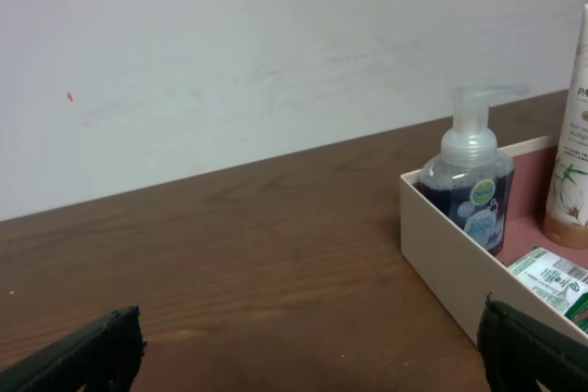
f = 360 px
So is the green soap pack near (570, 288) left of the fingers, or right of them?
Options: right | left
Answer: right
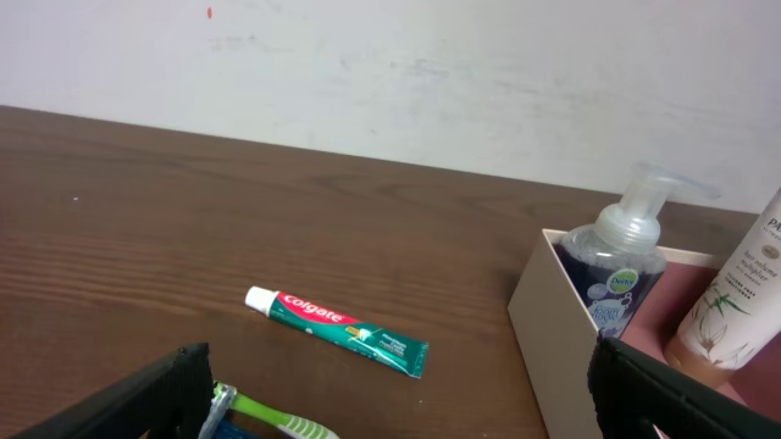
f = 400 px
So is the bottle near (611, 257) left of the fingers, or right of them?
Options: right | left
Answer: right
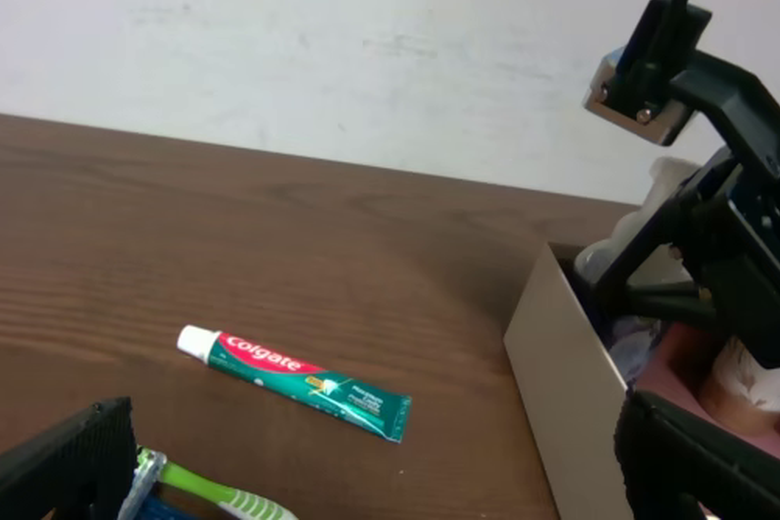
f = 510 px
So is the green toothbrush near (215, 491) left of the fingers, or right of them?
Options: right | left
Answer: left
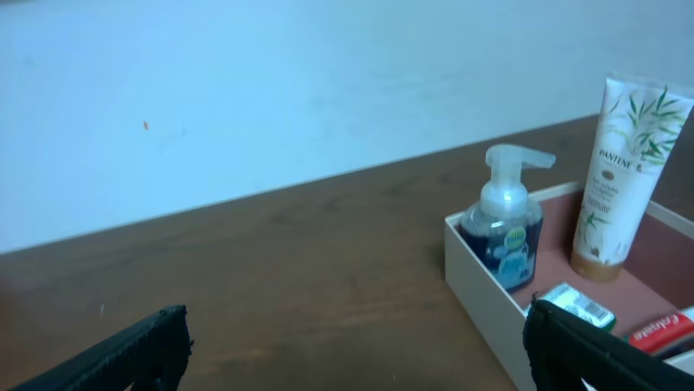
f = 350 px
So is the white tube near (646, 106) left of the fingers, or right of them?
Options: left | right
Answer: right
